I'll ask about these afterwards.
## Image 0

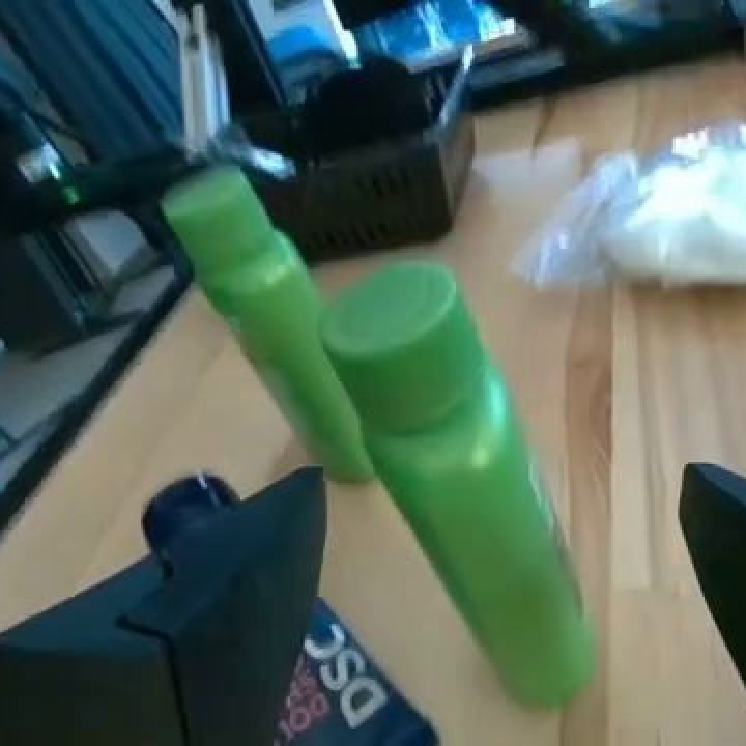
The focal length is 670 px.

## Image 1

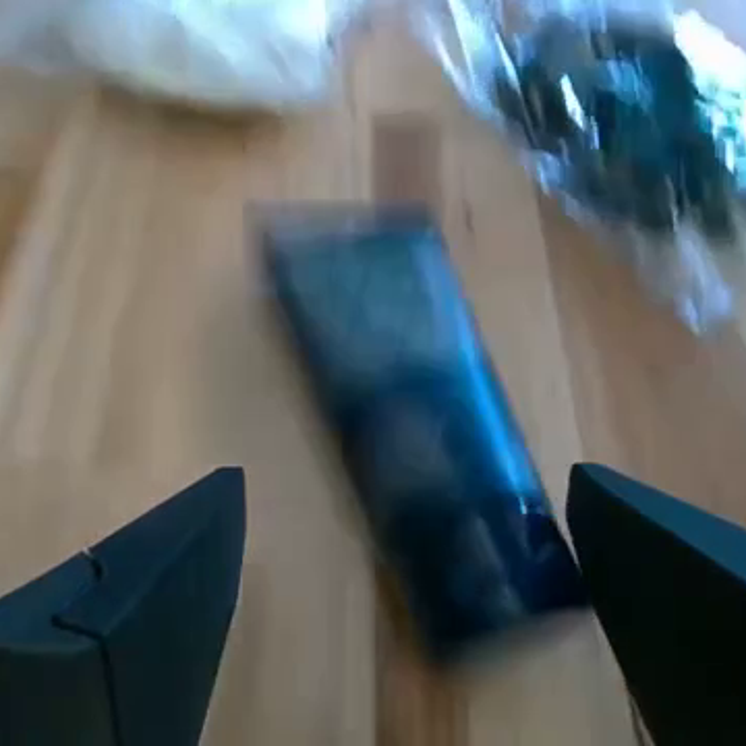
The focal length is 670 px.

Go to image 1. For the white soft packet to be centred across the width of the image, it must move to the right.
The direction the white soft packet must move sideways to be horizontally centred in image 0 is left.
